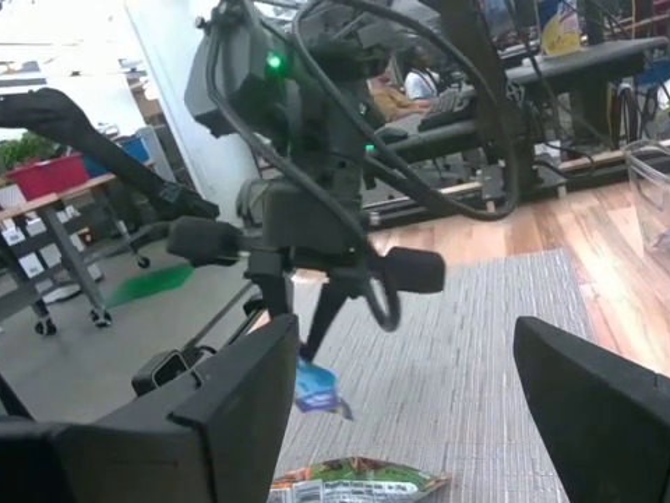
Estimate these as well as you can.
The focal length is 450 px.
Comparing the spot at pixel (x=318, y=383) with the spot at pixel (x=101, y=53), the nearer to the camera is the spot at pixel (x=318, y=383).
Taking depth into account, the spot at pixel (x=228, y=411) and the spot at pixel (x=103, y=213) are 3.98 m apart.
The spot at pixel (x=90, y=77) lies at a distance from the spot at pixel (x=101, y=53) of about 0.23 m.
When the spot at pixel (x=203, y=144) and the spot at pixel (x=228, y=411) are compared by camera distance, the farther is the spot at pixel (x=203, y=144).
Along the camera's viewing axis, the spot at pixel (x=90, y=77) is 4.09 m out.
